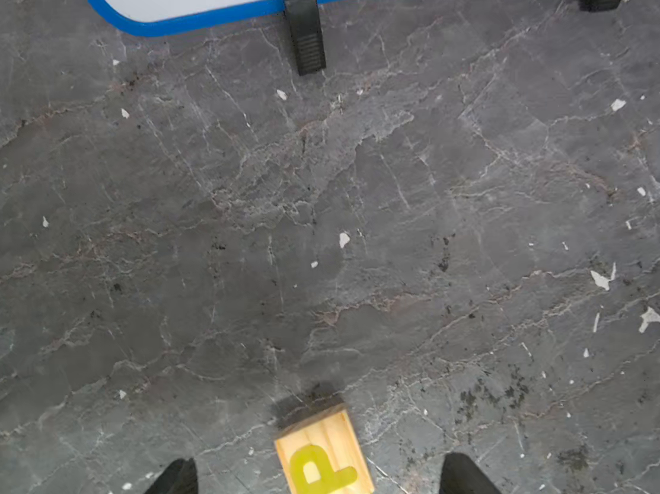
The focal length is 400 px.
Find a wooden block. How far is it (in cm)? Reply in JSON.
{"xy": [317, 446], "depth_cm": 15.0}
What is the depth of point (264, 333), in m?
0.17
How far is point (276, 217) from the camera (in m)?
0.17
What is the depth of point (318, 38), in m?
0.17
